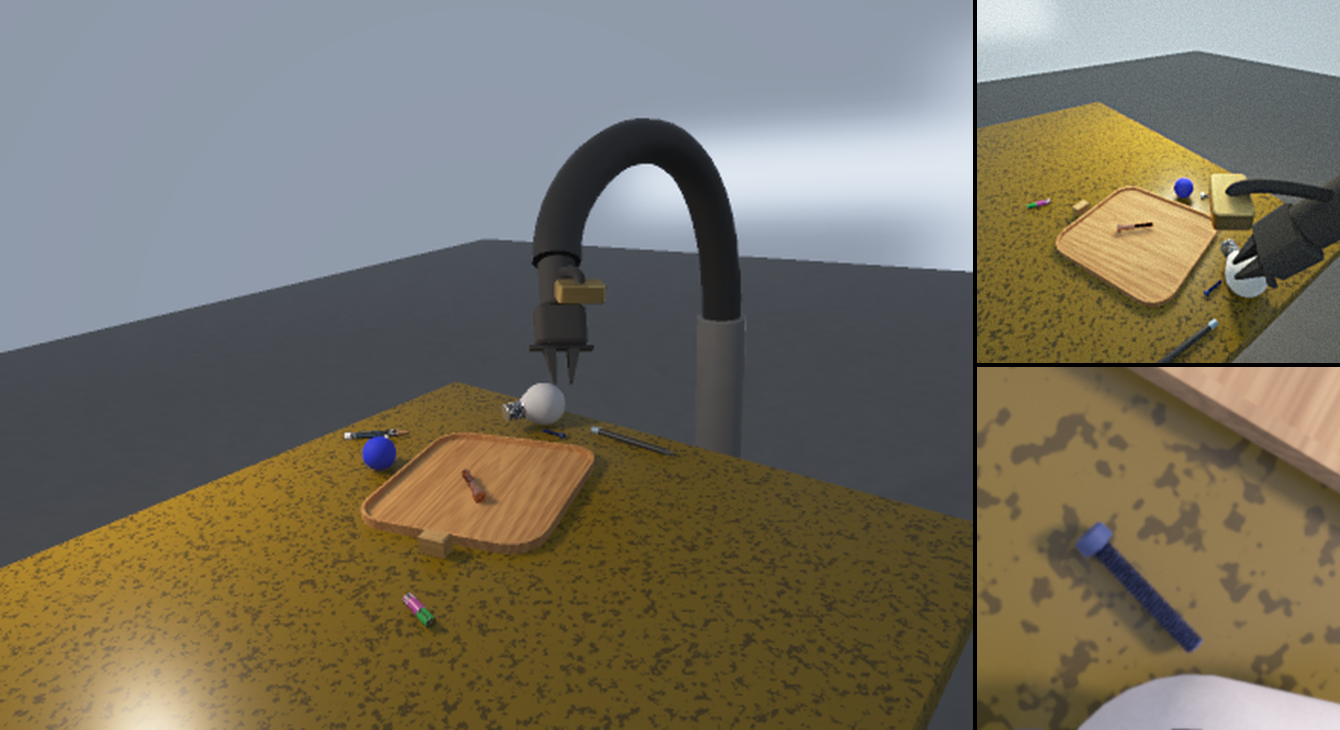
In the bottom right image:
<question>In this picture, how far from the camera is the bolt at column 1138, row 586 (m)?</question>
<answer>0.181</answer>
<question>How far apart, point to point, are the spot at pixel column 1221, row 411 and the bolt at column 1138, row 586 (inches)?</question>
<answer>1.6</answer>
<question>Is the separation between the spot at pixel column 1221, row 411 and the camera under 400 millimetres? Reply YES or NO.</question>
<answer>YES</answer>
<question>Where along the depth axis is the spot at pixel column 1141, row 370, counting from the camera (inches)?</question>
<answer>7.3</answer>
